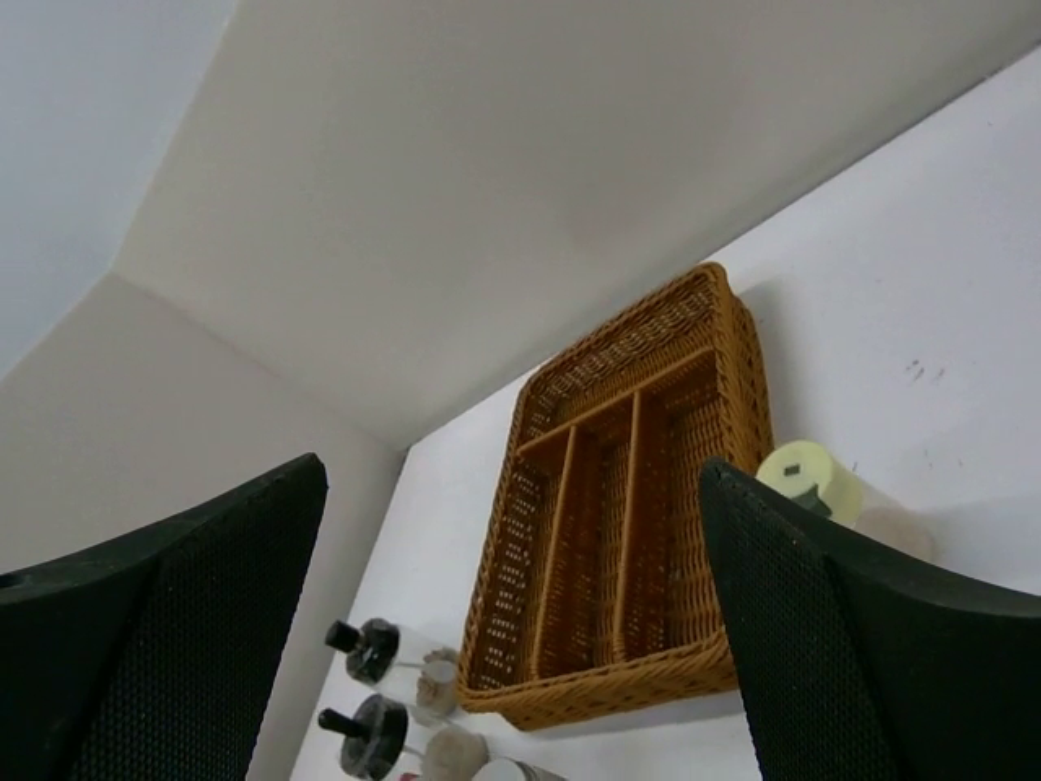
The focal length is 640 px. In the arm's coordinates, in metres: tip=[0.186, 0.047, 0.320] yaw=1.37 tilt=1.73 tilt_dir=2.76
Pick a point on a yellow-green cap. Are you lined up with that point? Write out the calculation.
Yellow-green cap: pixel (804, 482)
Where the gripper would land if lowered straight down: below the image
Gap right in the image ≈ 0.002 m
Gap up in the image ≈ 0.131 m
Image right, in the arm's axes = (cos(yaw), sin(yaw)) = (cos(1.37), sin(1.37)) = (0.199, 0.980)
Image up, in the arm's axes = (-sin(yaw), cos(yaw)) = (-0.980, 0.199)
Move = gap right * image right + gap up * image up = 0.002 * (0.199, 0.980) + 0.131 * (-0.980, 0.199) = (-0.128, 0.028) m
Goal = tip + move = (0.186, 0.047) + (-0.128, 0.028) = (0.058, 0.075) m
Length of the move = sqrt((-0.128)^2 + 0.028^2) = 0.131 m
Lined up (within 0.02 m)? 0.131 >= 0.02, so no
